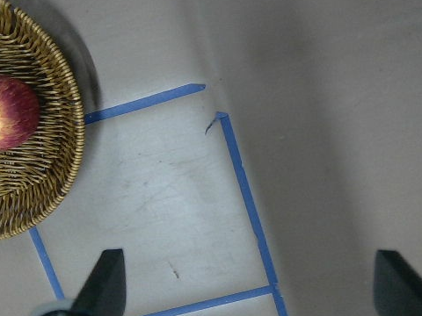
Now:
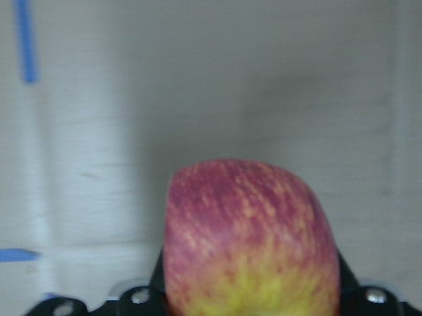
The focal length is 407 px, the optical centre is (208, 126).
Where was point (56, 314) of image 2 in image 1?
on the gripper
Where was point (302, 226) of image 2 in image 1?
moved
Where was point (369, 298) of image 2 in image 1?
on the gripper
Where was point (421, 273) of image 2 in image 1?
out of view
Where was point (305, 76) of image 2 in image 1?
out of view
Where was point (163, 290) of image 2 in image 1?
on the gripper
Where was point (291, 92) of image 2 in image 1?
out of view
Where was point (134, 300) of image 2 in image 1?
on the gripper
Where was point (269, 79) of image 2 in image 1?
out of view
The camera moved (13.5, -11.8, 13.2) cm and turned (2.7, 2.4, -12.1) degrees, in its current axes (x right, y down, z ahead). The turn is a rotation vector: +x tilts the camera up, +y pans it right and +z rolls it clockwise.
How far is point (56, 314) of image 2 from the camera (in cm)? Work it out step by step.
Same point in image 1: it moves with the camera, so can't triangulate
Estimated depth ≈ 10.3 cm
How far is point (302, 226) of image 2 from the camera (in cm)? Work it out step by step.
Same point in image 1: it moved, so can't triangulate
Estimated depth ≈ 11.4 cm
